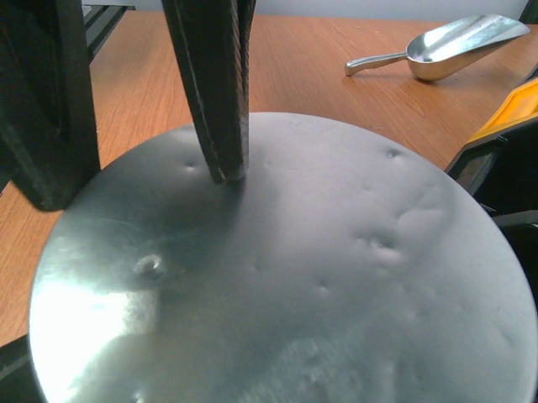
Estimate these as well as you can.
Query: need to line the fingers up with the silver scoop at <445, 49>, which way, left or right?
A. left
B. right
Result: B
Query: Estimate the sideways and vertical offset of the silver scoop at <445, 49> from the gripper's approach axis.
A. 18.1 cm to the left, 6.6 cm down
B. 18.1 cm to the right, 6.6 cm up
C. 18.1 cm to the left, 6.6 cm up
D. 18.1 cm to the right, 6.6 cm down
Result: B
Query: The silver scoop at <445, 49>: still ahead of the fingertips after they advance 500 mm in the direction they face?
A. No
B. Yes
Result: A
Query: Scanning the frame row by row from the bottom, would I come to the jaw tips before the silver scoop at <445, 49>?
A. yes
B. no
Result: A
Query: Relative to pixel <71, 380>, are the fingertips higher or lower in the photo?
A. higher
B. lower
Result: A
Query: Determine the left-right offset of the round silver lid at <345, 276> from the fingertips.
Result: 1.2 cm to the right
